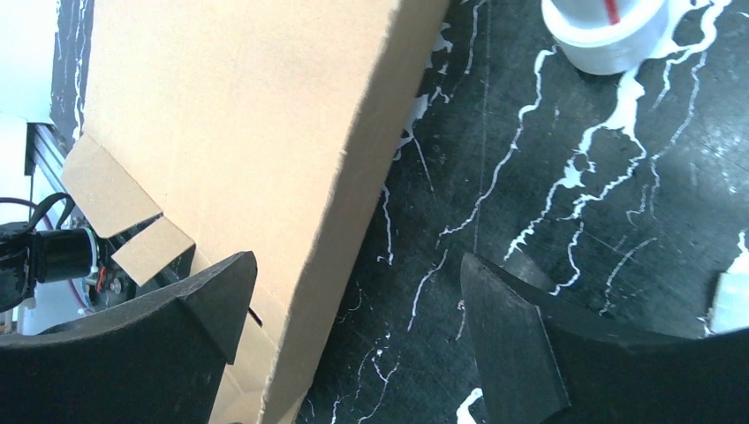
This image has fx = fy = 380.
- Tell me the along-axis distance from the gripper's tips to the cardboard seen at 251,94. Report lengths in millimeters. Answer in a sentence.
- Moving straight along its axis, the tool tip reaches the level of the cardboard seen at 251,94 after 163 mm.
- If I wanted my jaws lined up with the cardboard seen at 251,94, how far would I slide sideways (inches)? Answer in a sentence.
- Relative to the jaws, the side-to-side position of the cardboard seen at 251,94 is 3.1 in to the left.
